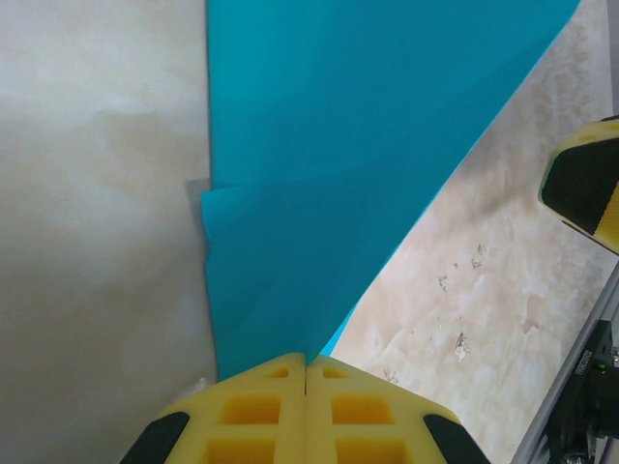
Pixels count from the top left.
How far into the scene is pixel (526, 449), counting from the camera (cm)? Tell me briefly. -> The distance from the camera to pixel (526, 449) is 26.2 centimeters.
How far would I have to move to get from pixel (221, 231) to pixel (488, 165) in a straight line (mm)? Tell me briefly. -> Taking depth into account, pixel (221, 231) and pixel (488, 165) are 183 millimeters apart.
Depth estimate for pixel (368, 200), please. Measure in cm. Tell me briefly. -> Looking through the camera, pixel (368, 200) is about 9.9 centimeters away.
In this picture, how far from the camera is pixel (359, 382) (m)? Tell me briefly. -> The distance from the camera to pixel (359, 382) is 0.075 meters.
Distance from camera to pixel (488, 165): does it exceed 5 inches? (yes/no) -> Yes
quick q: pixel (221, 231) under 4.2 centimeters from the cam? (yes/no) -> No
